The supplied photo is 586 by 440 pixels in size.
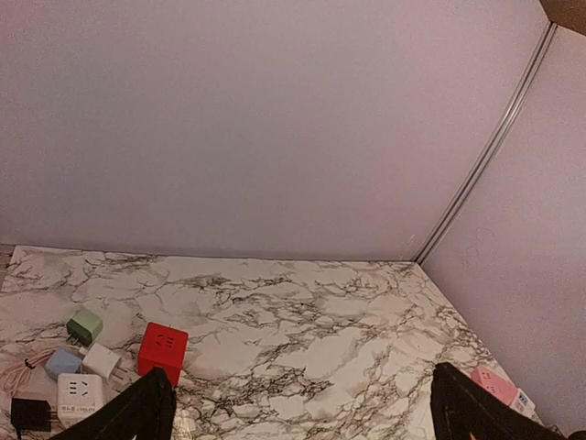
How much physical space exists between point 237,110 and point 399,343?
580mm

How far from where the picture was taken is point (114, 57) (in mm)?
349

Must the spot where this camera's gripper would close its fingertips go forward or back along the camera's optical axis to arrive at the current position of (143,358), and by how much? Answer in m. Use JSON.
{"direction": "forward", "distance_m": 0.243}

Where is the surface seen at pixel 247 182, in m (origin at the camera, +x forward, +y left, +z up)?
(0.582, 0.097, 0.083)

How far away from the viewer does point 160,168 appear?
0.489 m

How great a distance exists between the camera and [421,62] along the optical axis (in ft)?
1.842

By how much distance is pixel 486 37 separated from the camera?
0.572 metres

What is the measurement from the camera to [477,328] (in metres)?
0.816

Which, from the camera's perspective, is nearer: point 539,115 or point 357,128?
point 357,128

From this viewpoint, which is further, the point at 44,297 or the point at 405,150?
the point at 405,150

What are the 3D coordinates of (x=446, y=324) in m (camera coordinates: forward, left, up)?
(0.767, -0.411, -0.274)

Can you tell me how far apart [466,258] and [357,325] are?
49.2cm

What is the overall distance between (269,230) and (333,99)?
308 mm

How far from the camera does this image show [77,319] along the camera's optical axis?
0.355 meters

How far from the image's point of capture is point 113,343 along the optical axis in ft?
1.252

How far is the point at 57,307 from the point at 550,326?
110.8cm

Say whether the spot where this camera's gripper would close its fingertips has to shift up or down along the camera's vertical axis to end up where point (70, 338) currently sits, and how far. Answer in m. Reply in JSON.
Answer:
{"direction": "down", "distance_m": 0.111}

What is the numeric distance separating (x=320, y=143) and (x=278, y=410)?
48.2 cm

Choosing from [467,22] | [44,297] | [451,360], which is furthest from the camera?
[451,360]

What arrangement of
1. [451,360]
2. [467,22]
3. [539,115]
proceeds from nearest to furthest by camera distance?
[467,22], [451,360], [539,115]

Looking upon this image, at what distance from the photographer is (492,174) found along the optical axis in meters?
0.825

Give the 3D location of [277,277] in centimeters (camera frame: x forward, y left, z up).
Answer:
(66.9, 4.5, -11.1)

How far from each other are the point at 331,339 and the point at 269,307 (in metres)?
0.137

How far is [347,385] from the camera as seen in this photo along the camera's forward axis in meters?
0.493

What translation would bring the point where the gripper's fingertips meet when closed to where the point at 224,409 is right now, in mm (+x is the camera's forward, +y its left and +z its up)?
(284, 105, -205)

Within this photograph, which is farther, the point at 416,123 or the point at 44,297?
the point at 416,123

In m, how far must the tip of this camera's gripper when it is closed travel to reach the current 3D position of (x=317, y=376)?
0.445
